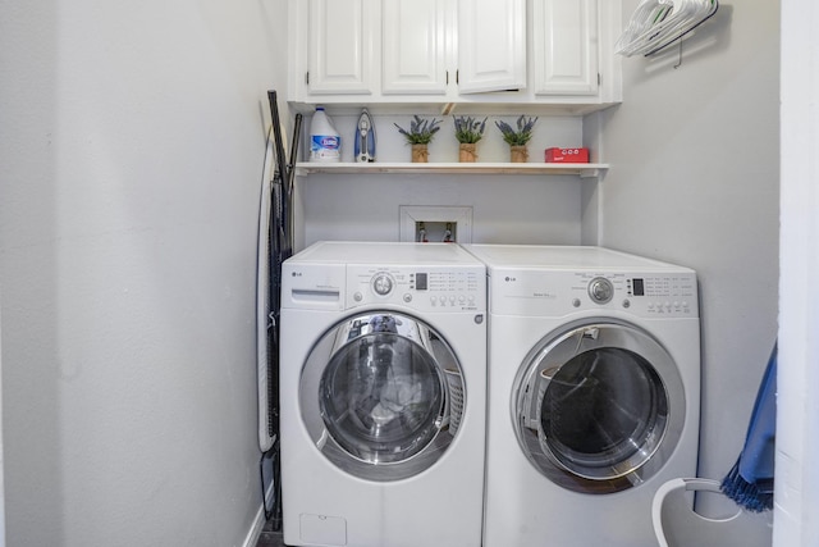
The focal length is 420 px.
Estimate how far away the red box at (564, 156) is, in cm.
213.9
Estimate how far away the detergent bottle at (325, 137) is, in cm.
207.8
